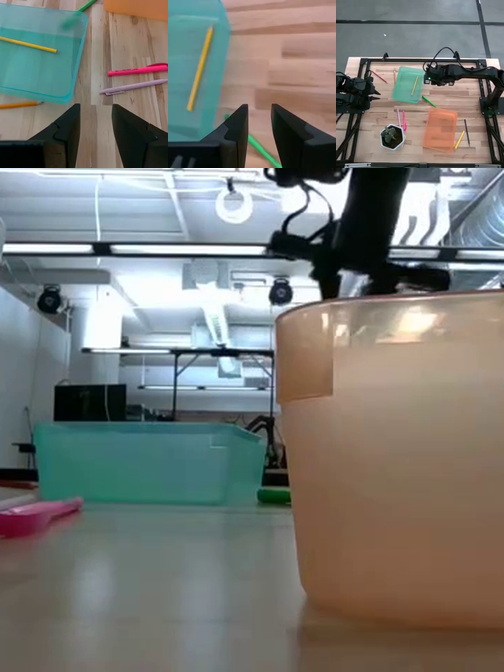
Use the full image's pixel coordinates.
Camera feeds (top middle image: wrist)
[request] what's the forward distance to the yellow pencil at 200,67 from the fingertips along the approach axis
Report lengths in inches. A rough figure will do.
[reply] Ignoring sideways offset, the yellow pencil at 200,67 is ahead of the fingertips along the gripper's axis by 8 inches.
[request] Give the lateral move that would center the gripper on the yellow pencil at 200,67. Report lengths in inches. A rough figure will do.
[reply] The left/right displacement of the yellow pencil at 200,67 relative to the tool tip is 4 inches to the left.
